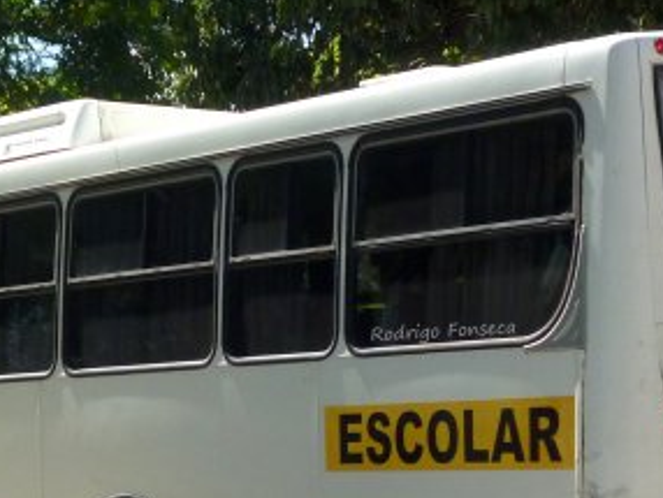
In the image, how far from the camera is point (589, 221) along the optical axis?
993 centimetres

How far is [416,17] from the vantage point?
21.5 meters

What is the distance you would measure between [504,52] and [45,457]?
26.5 feet

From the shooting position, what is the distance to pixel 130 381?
12572 millimetres

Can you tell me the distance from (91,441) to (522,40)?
27.7 feet

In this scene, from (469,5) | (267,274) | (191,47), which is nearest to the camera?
(267,274)

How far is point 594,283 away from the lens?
9874mm

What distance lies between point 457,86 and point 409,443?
166 cm

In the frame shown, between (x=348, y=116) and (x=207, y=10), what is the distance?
48.1 ft

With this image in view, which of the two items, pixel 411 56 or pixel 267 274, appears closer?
pixel 267 274

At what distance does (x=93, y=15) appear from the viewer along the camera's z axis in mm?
27098

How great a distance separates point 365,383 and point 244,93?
14.5m

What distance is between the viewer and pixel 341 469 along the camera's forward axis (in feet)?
36.5

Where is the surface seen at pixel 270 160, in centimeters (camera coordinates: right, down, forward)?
(-31, -45, 1174)

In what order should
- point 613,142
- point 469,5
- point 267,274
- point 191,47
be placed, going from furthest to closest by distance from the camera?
point 191,47 > point 469,5 > point 267,274 > point 613,142

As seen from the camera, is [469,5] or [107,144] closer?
[107,144]

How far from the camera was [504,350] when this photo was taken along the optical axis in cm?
1023

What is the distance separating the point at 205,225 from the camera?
477 inches

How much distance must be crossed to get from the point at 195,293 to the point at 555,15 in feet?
28.4

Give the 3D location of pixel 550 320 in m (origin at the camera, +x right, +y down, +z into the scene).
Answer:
(0.95, 0.31, 10.04)

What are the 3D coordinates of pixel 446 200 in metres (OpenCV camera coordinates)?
(0.53, -0.22, 10.65)

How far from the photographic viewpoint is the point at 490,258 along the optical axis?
10.4 metres
